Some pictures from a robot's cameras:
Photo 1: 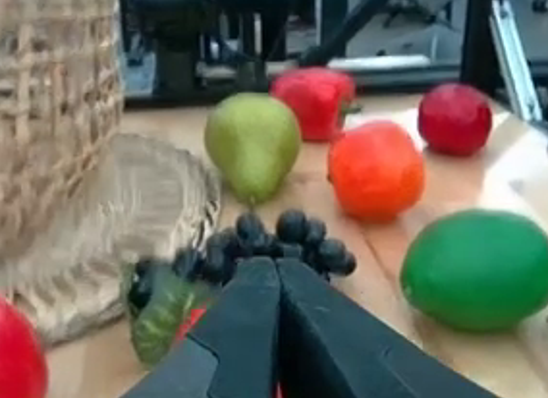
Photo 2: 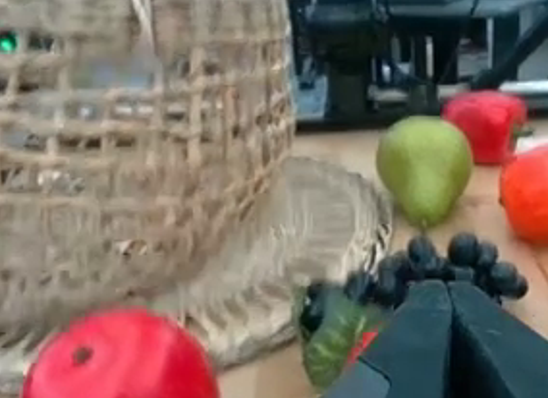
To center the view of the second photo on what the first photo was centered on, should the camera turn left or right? right
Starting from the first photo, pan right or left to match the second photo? left
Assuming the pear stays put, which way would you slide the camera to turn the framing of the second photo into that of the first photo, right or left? right
